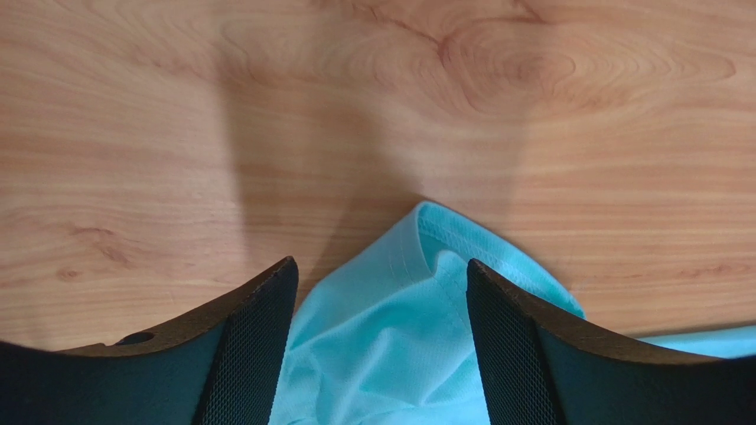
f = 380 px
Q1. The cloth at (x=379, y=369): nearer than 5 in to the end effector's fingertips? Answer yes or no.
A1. Yes

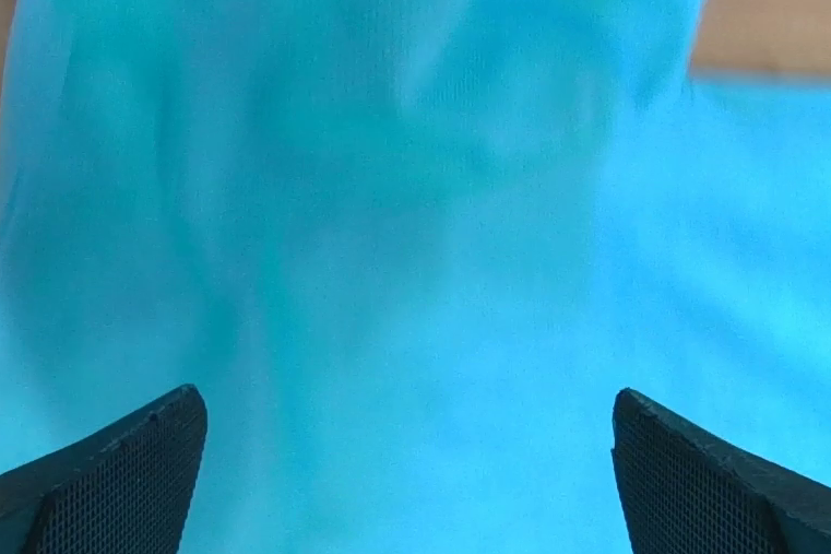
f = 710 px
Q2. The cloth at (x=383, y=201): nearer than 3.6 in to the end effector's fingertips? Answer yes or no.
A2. Yes

